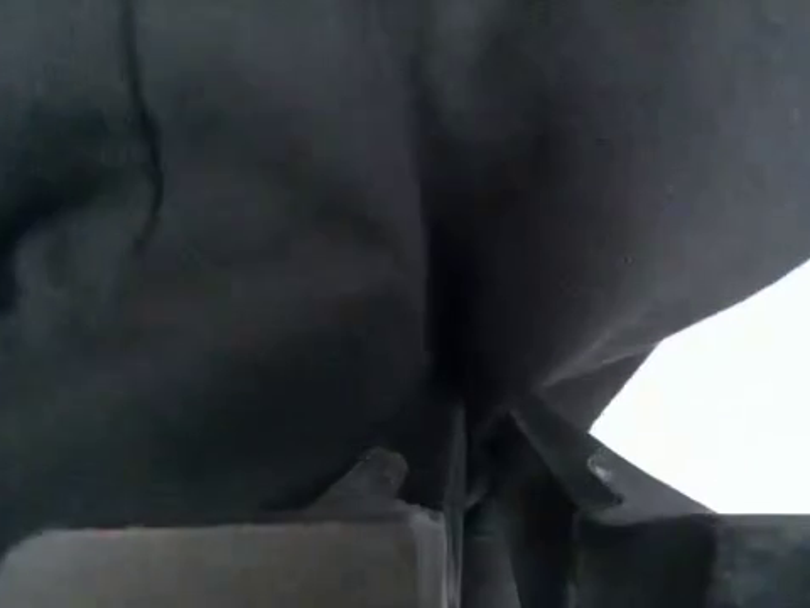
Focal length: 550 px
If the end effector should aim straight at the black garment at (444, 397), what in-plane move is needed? 0.007 metres to the left; 0.007 metres up.
